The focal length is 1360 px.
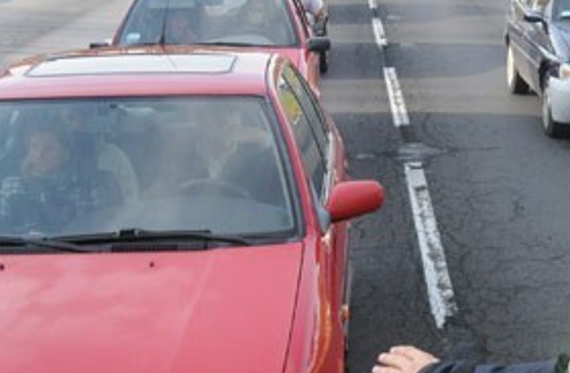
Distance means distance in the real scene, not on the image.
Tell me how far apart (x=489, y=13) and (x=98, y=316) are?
2148 cm

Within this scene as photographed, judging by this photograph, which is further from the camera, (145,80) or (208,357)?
(145,80)

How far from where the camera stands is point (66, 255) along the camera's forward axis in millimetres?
4942

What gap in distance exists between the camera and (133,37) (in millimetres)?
11052

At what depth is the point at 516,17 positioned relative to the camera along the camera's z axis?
14864 mm

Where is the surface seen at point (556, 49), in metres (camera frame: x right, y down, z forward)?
(2.44, -1.23, 12.17)

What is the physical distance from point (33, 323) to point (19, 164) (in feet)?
3.72

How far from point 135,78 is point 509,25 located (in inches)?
395

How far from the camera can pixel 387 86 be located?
16007 millimetres

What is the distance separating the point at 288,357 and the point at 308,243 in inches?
34.2

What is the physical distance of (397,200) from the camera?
9976 millimetres

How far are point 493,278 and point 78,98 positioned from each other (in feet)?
10.2

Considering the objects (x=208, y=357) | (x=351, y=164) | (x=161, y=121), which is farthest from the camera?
(x=351, y=164)

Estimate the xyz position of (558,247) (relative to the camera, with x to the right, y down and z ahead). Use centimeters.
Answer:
(175, 39, 860)

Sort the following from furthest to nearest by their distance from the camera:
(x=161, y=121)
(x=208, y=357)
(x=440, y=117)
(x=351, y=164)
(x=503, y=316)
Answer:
1. (x=440, y=117)
2. (x=351, y=164)
3. (x=503, y=316)
4. (x=161, y=121)
5. (x=208, y=357)

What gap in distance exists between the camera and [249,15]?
36.8ft

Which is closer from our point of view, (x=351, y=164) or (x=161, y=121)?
(x=161, y=121)

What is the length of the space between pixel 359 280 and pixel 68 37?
14.4 meters

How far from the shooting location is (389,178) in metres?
10.8

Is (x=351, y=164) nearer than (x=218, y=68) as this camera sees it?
No

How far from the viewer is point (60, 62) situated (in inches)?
247

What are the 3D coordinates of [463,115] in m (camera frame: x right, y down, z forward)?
(1.82, -0.73, 13.85)

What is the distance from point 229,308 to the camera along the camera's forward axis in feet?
14.7
